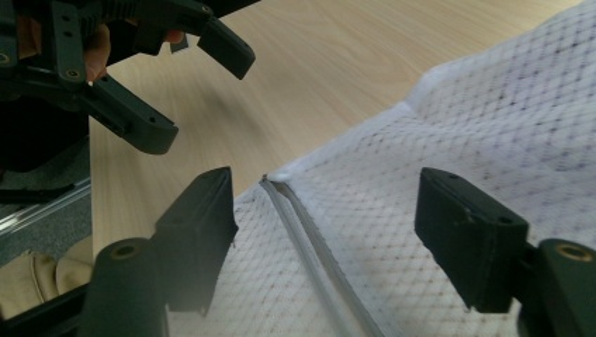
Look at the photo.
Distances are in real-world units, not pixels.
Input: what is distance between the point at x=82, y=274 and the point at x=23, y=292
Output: 3.9 centimeters.
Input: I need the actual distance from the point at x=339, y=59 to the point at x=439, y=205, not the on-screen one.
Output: 21.3 centimeters.
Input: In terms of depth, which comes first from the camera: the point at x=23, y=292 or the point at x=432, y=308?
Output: The point at x=432, y=308.
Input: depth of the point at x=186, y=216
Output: 7.2 centimeters.
